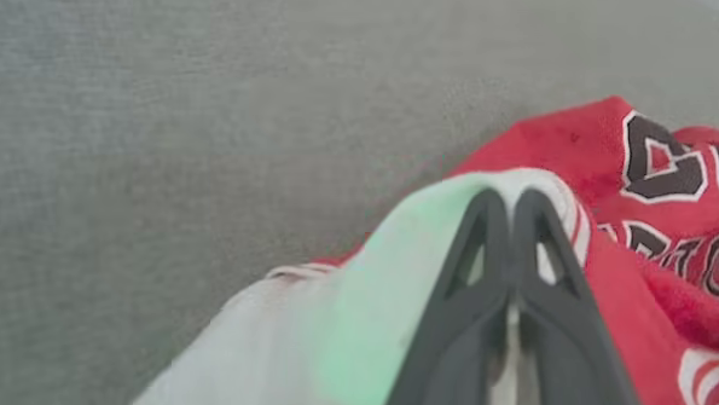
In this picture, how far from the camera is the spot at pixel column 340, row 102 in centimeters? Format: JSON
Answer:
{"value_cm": 30.4}
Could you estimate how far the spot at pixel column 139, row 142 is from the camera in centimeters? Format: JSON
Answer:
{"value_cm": 25.7}
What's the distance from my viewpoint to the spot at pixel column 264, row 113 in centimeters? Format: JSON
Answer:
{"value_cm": 28.4}
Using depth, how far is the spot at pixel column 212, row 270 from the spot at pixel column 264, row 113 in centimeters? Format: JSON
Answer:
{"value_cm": 7.6}
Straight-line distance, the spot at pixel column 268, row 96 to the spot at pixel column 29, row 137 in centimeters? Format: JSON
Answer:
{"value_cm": 9.1}
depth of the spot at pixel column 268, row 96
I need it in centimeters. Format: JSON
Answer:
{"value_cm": 28.9}
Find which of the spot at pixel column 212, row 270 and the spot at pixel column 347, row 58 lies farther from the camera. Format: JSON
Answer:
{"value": "spot at pixel column 347, row 58"}
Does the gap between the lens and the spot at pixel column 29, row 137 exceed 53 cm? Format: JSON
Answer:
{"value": false}
